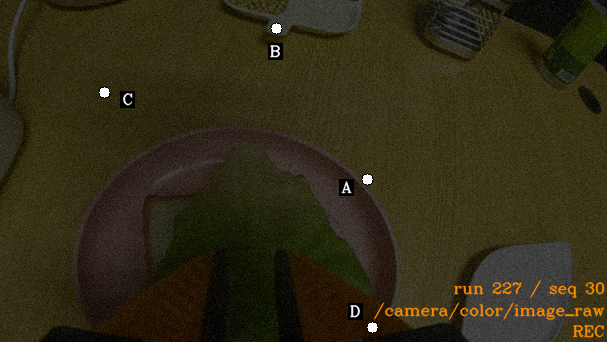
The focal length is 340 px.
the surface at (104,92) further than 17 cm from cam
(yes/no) Yes.
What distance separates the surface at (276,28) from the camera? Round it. 31 cm.
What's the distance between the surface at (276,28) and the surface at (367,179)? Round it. 19 cm.
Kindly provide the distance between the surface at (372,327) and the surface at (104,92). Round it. 29 cm.
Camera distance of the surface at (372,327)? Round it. 9 cm.
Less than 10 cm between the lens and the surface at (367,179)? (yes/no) No.
